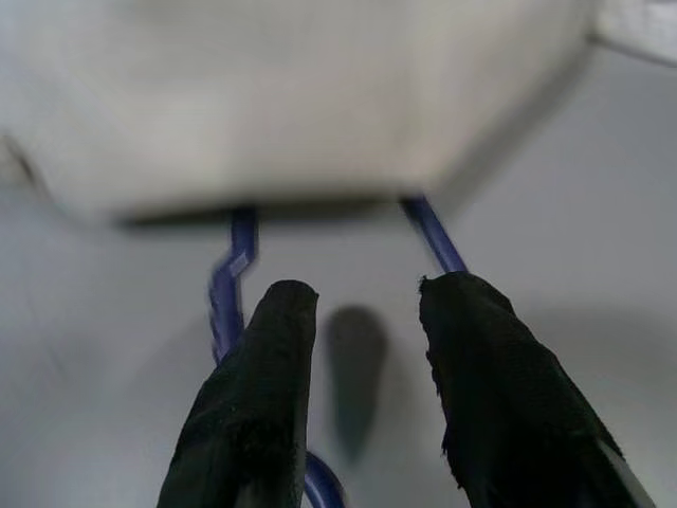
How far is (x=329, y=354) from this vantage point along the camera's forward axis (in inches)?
4.59

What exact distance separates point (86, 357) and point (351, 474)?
82mm

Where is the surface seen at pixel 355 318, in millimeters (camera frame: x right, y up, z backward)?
(5, -20, -123)

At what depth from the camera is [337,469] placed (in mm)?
100

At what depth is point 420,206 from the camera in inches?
5.89

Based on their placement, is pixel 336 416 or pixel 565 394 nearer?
pixel 565 394

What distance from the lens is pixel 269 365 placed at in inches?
2.54

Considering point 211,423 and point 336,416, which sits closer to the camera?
point 211,423

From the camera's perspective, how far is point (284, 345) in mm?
69

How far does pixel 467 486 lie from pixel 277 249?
0.294 feet

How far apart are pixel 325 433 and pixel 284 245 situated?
0.06 meters

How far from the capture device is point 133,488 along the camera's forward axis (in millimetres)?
102

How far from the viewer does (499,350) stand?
0.07 m

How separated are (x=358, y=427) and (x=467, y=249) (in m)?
0.07

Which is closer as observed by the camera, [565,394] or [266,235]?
[565,394]

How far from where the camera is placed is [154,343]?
0.12 metres

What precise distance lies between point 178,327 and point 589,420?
10.6cm

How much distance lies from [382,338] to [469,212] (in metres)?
0.06

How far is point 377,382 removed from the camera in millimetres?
111

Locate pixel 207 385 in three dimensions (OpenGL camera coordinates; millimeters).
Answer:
(-19, -20, -63)

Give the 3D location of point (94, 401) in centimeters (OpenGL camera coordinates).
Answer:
(-6.5, -4.2, -11.5)
